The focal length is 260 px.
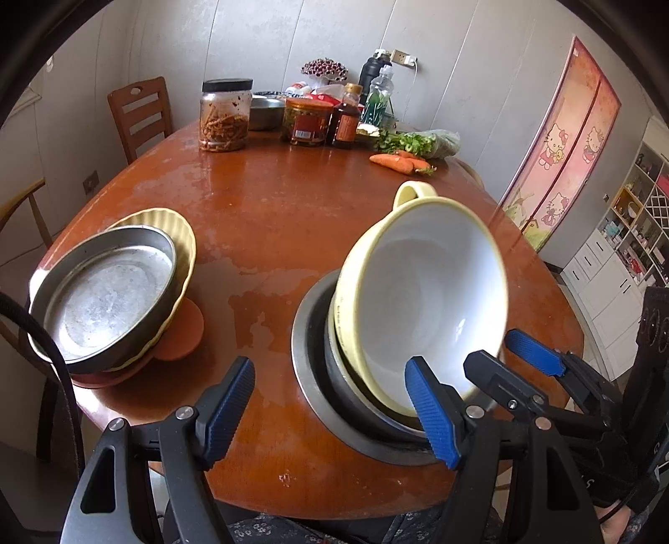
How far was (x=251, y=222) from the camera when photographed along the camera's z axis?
0.269 m

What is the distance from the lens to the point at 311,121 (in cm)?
42.7

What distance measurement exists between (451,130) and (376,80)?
839 millimetres

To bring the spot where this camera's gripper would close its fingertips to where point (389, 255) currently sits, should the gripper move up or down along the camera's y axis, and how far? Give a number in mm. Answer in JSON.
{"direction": "up", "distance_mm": 55}

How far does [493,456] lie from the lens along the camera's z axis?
51mm

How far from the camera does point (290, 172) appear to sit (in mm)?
371

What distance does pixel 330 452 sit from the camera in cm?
14.1

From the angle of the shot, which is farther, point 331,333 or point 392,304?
point 392,304

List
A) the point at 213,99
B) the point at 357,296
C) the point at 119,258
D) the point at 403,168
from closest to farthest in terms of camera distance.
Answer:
the point at 357,296, the point at 119,258, the point at 213,99, the point at 403,168

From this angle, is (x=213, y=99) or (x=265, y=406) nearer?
(x=265, y=406)

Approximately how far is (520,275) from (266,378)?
1.349 ft

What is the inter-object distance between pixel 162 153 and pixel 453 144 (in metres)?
0.804

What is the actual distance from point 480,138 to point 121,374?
172.7cm

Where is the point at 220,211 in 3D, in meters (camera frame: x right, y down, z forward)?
(-0.132, -0.095, 0.273)

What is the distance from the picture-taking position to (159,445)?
53mm

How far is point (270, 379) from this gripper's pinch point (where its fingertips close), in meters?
0.060

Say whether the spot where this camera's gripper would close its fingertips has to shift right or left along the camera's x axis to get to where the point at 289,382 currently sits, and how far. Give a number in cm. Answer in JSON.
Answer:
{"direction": "left", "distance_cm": 2.9}

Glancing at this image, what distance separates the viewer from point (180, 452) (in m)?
0.053

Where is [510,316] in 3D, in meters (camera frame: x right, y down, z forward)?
(0.225, 0.031, 0.268)

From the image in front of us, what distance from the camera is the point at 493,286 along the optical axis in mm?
140

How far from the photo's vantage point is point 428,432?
7.9 centimetres

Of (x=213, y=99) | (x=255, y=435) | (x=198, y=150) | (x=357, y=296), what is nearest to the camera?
(x=357, y=296)

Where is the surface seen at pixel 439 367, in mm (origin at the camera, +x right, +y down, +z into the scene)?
(69, 49, 151)

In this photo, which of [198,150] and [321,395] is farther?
[198,150]

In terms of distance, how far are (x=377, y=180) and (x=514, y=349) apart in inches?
14.03

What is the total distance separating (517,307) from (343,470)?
303mm

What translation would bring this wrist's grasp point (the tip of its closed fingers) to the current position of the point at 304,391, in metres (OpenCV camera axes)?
(-0.014, 0.015, -0.009)
